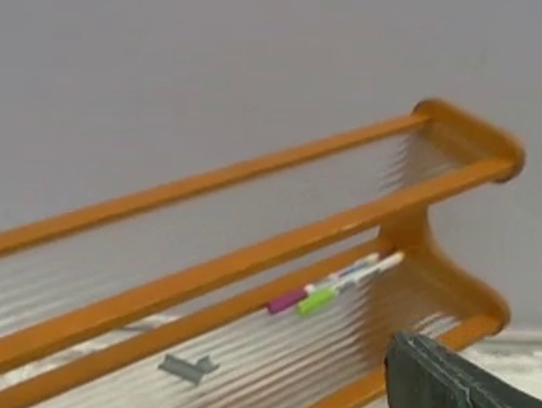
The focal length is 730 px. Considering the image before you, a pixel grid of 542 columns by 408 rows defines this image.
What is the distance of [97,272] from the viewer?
417 millimetres

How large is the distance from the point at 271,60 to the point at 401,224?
0.194 meters

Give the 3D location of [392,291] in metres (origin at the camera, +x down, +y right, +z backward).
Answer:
(0.079, 0.108, -0.666)

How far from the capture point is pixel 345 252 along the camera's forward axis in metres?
0.691

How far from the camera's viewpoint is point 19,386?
498mm

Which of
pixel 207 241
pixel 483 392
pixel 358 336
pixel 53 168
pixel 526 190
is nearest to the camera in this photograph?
pixel 483 392

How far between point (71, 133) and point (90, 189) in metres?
0.063

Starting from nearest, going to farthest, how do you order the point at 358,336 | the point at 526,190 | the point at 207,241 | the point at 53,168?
the point at 207,241 → the point at 358,336 → the point at 53,168 → the point at 526,190

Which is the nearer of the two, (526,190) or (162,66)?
(162,66)

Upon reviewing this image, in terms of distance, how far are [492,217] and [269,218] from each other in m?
0.375

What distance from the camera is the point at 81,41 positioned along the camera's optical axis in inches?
25.09

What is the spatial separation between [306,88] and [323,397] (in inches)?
11.44

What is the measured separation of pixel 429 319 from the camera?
644 millimetres

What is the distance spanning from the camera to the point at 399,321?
63.5cm

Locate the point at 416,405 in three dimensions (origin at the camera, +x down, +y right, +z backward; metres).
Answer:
(0.036, 0.026, -0.131)

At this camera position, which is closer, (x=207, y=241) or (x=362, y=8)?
(x=207, y=241)

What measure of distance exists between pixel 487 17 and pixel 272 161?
0.875ft

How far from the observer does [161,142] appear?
70.1 centimetres

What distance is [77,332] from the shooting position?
369 millimetres

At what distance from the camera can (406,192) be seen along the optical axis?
21.01 inches

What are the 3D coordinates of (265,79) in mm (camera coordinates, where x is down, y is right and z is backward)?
(-113, -6, -681)

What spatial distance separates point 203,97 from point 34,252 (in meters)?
0.299

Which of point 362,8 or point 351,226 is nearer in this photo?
point 351,226
